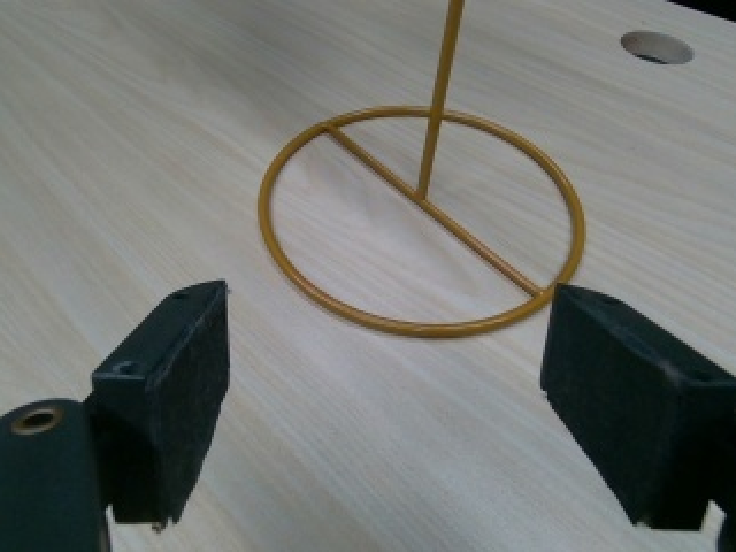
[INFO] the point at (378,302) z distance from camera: 8.5 inches
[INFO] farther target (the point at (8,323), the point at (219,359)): the point at (8,323)
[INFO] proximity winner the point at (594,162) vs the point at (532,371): the point at (532,371)
